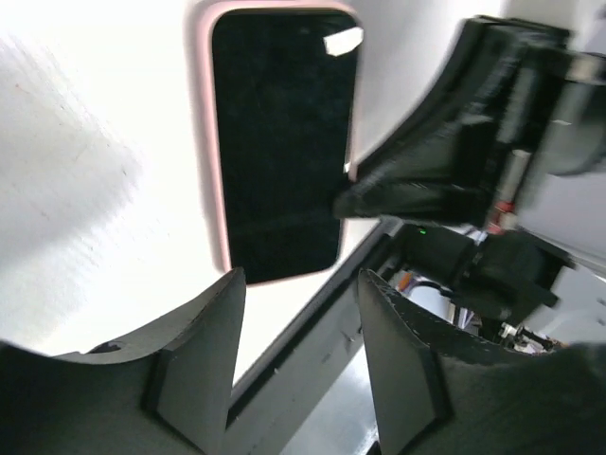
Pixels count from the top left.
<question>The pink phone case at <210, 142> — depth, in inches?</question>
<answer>Close to 7.0in.</answer>
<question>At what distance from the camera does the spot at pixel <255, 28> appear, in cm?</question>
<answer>About 15.7cm.</answer>
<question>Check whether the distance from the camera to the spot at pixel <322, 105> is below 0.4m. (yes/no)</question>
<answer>Yes.</answer>
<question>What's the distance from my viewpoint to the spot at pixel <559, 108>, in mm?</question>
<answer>That's 166mm.</answer>
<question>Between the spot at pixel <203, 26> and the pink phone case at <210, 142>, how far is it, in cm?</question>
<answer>4.9cm</answer>
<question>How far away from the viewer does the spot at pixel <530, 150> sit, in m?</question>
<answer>I'd say 0.182m.</answer>
